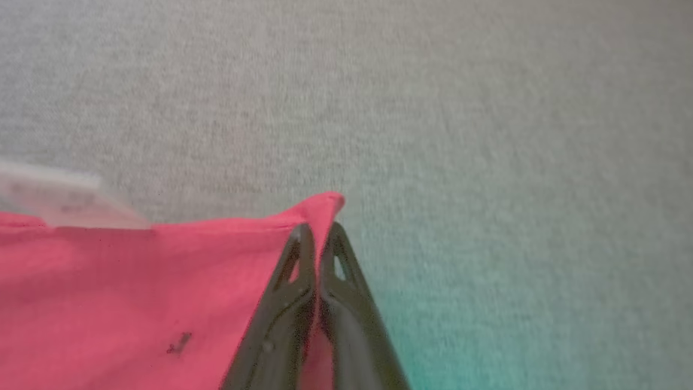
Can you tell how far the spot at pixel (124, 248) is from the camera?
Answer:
~10.9 centimetres
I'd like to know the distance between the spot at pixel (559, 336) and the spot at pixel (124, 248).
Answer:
~13.9 centimetres
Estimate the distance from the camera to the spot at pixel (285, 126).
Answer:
~14.6 centimetres
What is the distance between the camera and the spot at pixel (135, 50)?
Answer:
~15.7 centimetres
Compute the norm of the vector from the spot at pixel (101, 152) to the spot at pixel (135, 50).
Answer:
~5.6 centimetres
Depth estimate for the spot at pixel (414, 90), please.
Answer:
~16.5 centimetres
